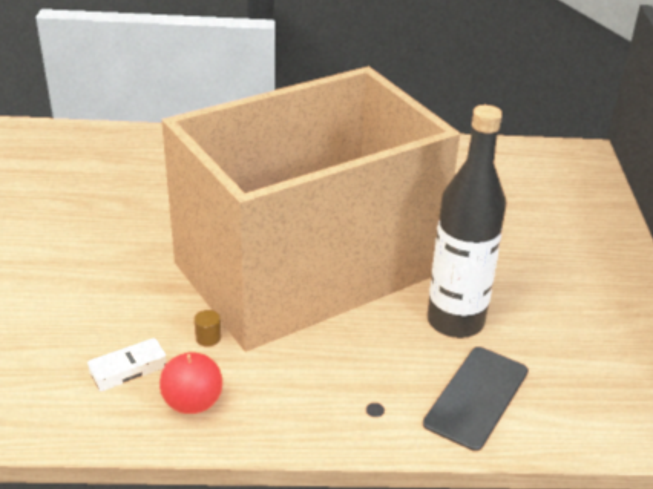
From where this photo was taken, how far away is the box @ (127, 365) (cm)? About 107.7 centimeters
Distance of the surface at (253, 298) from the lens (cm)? About 108.5 centimeters
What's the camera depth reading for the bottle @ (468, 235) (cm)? About 106.0 centimeters
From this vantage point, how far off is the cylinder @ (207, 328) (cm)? About 111.6 centimeters
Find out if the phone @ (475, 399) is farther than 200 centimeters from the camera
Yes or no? No
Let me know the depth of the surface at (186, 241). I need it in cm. About 119.0 centimeters
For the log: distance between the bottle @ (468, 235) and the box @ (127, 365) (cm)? About 41.7 centimeters
